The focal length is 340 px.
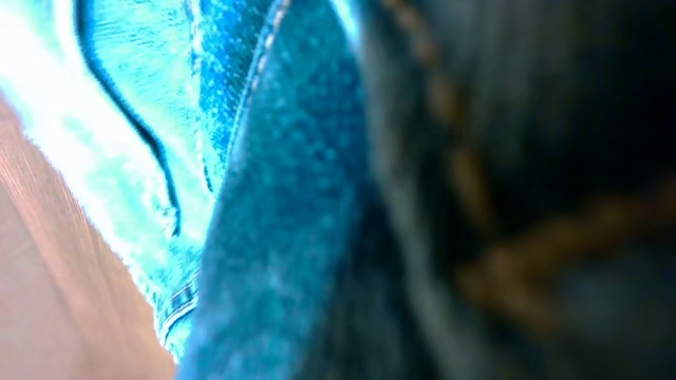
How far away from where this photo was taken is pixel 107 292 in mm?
581

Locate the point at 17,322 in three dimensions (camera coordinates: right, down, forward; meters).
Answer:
(-0.578, 0.244, 0.619)

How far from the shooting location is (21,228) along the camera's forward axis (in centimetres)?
56.2

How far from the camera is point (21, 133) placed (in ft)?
1.38

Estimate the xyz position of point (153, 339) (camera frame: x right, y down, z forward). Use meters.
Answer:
(-0.328, 0.273, 0.615)

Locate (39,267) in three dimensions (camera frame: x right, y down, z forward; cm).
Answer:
(-53.8, 14.4, 61.8)

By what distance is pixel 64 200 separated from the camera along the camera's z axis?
1.531 feet

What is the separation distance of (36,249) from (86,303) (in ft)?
0.43

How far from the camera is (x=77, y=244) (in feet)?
1.72

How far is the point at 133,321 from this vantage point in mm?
603

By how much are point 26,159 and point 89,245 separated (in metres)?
0.14

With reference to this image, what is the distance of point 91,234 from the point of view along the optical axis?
49.2cm

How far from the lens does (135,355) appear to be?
0.70m

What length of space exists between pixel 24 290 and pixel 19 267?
5.4 centimetres

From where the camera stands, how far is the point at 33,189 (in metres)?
0.48
